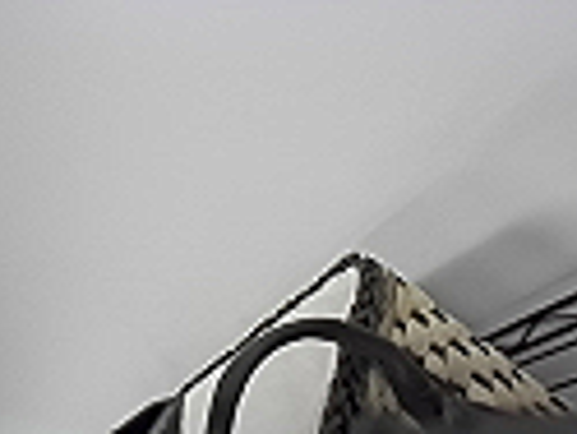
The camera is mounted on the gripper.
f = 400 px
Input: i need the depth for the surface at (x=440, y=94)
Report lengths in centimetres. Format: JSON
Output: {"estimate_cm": 32.9}
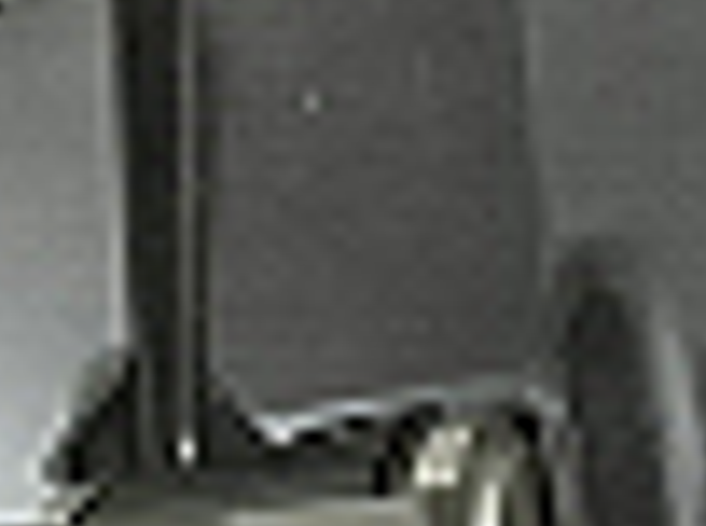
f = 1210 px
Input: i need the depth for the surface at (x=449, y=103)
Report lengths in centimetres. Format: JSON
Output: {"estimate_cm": 50.9}
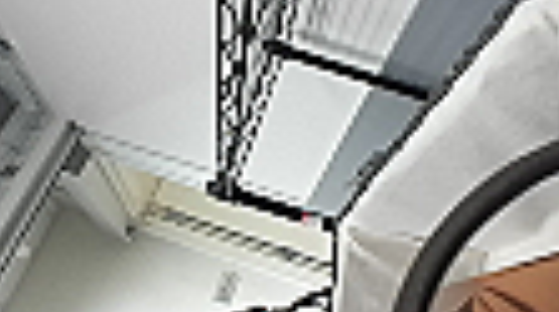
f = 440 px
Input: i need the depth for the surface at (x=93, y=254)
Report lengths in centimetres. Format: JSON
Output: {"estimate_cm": 291.1}
